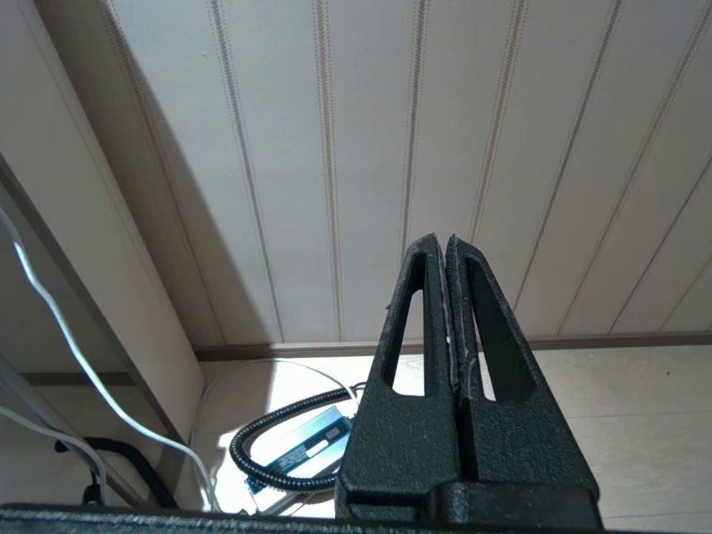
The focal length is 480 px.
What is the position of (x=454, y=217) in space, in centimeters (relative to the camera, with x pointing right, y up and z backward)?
(16.0, 8.0, -76.7)

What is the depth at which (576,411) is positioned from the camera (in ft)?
2.684

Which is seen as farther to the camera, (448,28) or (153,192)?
(153,192)

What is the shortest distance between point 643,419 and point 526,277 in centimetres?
31.9

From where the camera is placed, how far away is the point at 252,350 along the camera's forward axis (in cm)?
107.1

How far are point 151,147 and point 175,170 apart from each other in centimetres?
4.5

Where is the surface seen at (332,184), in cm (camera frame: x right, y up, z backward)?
(-3.4, 12.7, -74.3)

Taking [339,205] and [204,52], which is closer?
[204,52]

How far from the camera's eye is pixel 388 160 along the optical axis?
700 mm

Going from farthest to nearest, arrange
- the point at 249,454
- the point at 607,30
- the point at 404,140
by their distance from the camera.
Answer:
1. the point at 249,454
2. the point at 404,140
3. the point at 607,30

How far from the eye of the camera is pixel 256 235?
2.761 ft

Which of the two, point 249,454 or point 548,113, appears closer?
point 548,113

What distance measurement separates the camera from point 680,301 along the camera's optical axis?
2.740 feet

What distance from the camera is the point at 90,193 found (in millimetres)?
659

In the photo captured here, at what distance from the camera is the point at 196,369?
3.292ft

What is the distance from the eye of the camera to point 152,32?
60.3cm

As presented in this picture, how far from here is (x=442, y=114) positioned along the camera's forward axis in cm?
63.8

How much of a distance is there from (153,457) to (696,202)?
103.1 cm

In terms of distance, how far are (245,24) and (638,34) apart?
46.5 cm

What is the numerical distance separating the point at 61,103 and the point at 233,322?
544 millimetres

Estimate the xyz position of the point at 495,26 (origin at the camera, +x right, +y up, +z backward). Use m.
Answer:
(0.163, 0.283, -0.548)

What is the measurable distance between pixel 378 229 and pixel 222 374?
0.503 m

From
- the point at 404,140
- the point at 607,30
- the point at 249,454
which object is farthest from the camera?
the point at 249,454
